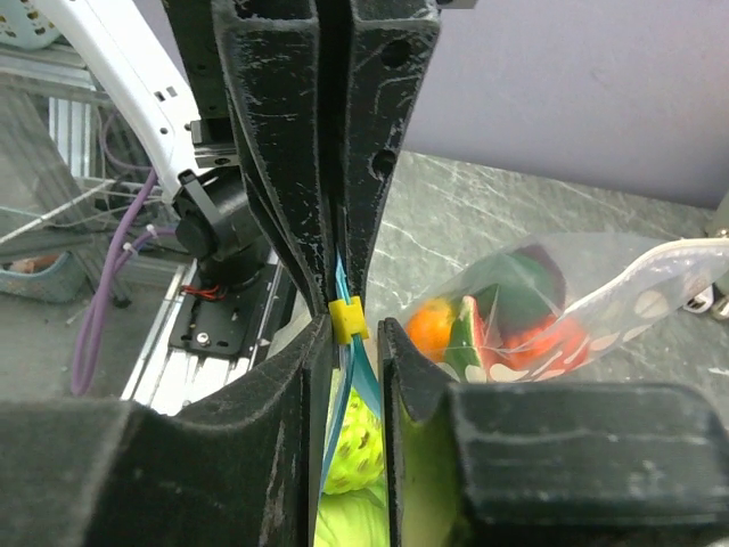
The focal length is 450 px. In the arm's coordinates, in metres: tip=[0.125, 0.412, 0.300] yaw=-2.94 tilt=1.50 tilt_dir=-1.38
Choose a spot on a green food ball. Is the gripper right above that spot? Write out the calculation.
Green food ball: pixel (358, 464)
Spot straight below the gripper: (363, 320)
Gap right in the image ~ 0.012 m
Gap up in the image ~ -0.021 m
Image right, in the arm's axes = (cos(yaw), sin(yaw)) = (cos(-2.94), sin(-2.94)) = (-0.980, -0.200)
Image up, in the arm's axes = (-sin(yaw), cos(yaw)) = (0.200, -0.980)
Move = gap right * image right + gap up * image up = 0.012 * (-0.980, -0.200) + (-0.021) * (0.200, -0.980) = (-0.016, 0.018) m
New position = tip + move = (0.125, 0.412) + (-0.016, 0.018) = (0.109, 0.430) m
Distance to move = sqrt((-0.016)**2 + 0.018**2) = 0.024 m
Lined up (within 0.02 m)? 0.024 >= 0.02, so no
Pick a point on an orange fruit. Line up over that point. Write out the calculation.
Orange fruit: pixel (428, 325)
Spot straight below the gripper: (363, 320)
Gap right in the image ~ 0.085 m
Gap up in the image ~ 0.120 m
Image right, in the arm's axes = (cos(yaw), sin(yaw)) = (cos(-2.94), sin(-2.94)) = (-0.980, -0.200)
Image up, in the arm's axes = (-sin(yaw), cos(yaw)) = (0.200, -0.980)
Move = gap right * image right + gap up * image up = 0.085 * (-0.980, -0.200) + 0.120 * (0.200, -0.980) = (-0.059, -0.135) m
New position = tip + move = (0.125, 0.412) + (-0.059, -0.135) = (0.066, 0.277) m
Distance to move = sqrt((-0.059)**2 + (-0.135)**2) = 0.147 m
Already lined up (within 0.02 m)? 0.147 >= 0.02, so no
